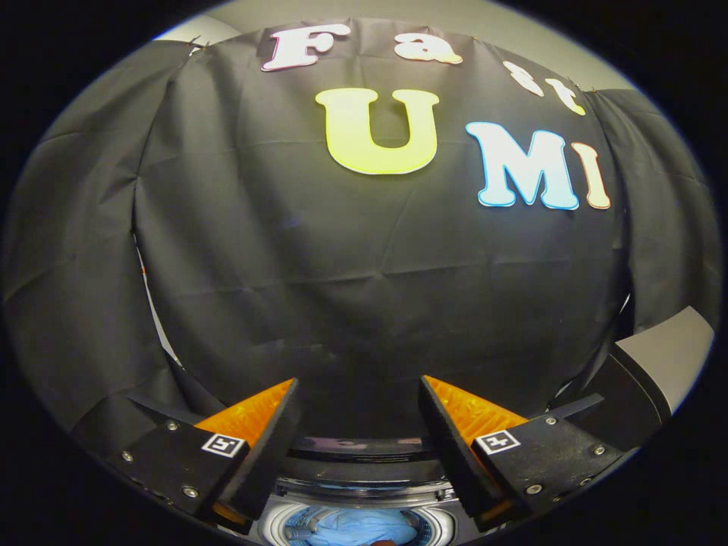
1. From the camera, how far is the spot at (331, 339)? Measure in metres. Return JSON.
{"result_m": 0.639}
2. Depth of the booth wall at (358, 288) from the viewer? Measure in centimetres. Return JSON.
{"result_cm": 61.4}
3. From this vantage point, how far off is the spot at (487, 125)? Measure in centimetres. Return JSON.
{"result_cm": 52.0}
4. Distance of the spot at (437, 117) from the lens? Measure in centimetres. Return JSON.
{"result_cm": 52.6}
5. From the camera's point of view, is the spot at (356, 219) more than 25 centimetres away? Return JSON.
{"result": true}
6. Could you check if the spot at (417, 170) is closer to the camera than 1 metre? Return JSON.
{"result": true}
